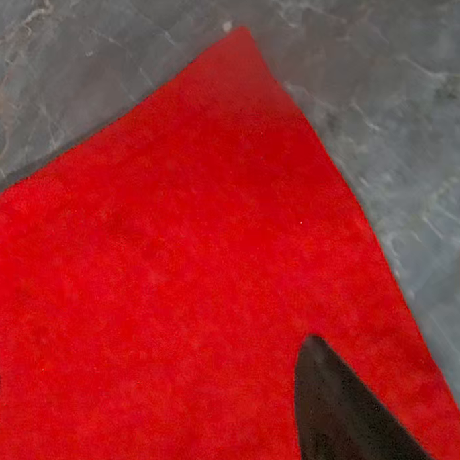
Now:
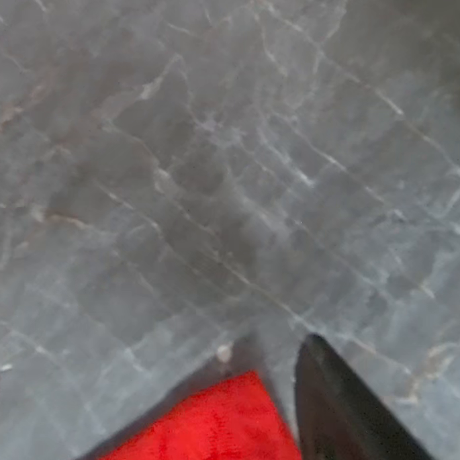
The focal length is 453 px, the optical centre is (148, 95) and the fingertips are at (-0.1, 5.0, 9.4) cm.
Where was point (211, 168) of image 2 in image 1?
out of view
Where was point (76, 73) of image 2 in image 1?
out of view
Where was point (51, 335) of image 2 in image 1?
[118, 30]
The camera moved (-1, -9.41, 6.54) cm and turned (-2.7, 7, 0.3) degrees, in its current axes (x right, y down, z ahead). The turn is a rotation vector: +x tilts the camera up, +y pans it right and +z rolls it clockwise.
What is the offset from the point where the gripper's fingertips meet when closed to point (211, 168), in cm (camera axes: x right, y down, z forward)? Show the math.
Same point in image 1: out of view, so can't triangulate
Depth ≈ 11.7 cm
Right of the camera = (x - centre x) · depth / focal length = (211 - 148) · 11.7 / 453 = 1.6 cm
Down from the camera = (y - centre y) · depth / focal length = (168 - 95) · 11.7 / 453 = 1.9 cm
Offset = (right, down, depth) - fingertips = (1.6, 1.9, 11.7) - (-0.1, 5.0, 9.4) = (1.7, -3.1, 2.3) cm
If I closed now, would that point be between the fingertips? no
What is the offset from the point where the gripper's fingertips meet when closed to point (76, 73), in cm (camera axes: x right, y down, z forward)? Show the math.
Same point in image 1: out of view, so can't triangulate
Depth ≈ 12.5 cm
Right of the camera = (x - centre x) · depth / focal length = (76 - 148) · 12.5 / 453 = -2.0 cm
Down from the camera = (y - centre y) · depth / focal length = (73 - 95) · 12.5 / 453 = -0.6 cm
Offset = (right, down, depth) - fingertips = (-2.0, -0.6, 12.5) - (-0.1, 5.0, 9.4) = (-1.9, -5.6, 3.1) cm
If I closed now, would that point be between the fingertips? no
